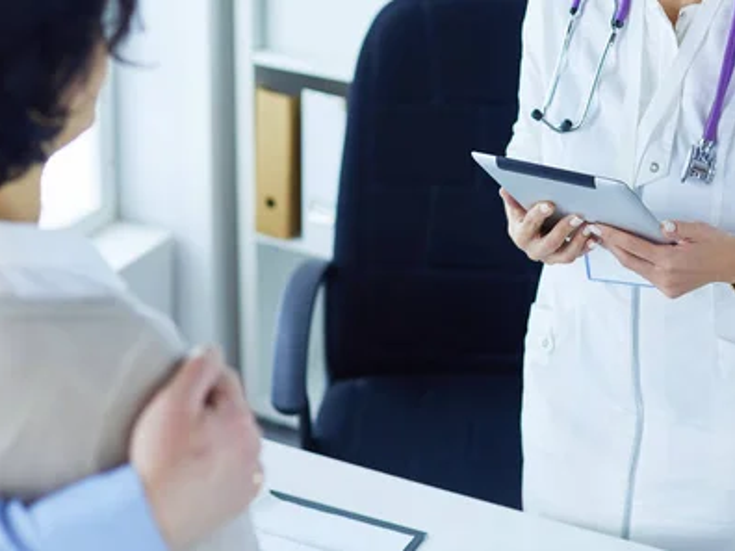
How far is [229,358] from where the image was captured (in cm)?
327

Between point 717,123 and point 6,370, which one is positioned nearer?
point 6,370

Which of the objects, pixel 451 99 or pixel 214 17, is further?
pixel 214 17

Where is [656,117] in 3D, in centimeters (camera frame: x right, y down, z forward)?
(34, -18, 169)

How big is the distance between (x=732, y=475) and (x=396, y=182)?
805mm

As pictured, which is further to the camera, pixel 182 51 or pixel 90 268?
pixel 182 51

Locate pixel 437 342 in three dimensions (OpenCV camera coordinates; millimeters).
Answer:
(118, 113, 2441)

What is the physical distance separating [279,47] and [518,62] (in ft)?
2.76

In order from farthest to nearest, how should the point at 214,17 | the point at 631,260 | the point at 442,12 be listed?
the point at 214,17 → the point at 442,12 → the point at 631,260

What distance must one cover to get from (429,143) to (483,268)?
0.23m

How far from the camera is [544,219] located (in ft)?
5.58

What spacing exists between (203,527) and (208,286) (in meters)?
2.27

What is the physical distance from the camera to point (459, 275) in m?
2.40

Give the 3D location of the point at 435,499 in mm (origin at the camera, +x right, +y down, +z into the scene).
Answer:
(77, 255, 1642)

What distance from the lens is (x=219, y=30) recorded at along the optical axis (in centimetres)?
299

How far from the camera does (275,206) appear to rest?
3.03 m

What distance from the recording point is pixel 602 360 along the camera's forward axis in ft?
5.83

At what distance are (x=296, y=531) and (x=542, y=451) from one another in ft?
1.38

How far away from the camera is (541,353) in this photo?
5.99ft

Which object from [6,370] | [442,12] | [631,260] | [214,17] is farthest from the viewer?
[214,17]

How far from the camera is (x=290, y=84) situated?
9.96 feet

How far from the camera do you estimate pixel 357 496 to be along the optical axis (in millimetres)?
1646

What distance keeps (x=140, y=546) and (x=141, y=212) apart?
7.64 ft
